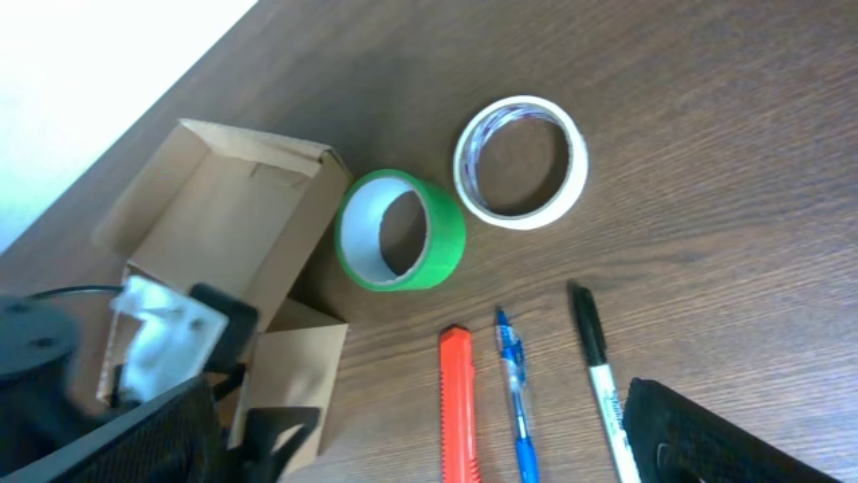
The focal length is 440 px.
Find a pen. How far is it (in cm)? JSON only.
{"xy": [511, 349], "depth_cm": 30.9}
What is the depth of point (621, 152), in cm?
28.9
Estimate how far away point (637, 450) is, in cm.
9.1
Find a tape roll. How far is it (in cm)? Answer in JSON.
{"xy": [516, 108], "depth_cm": 31.1}
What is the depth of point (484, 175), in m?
0.337
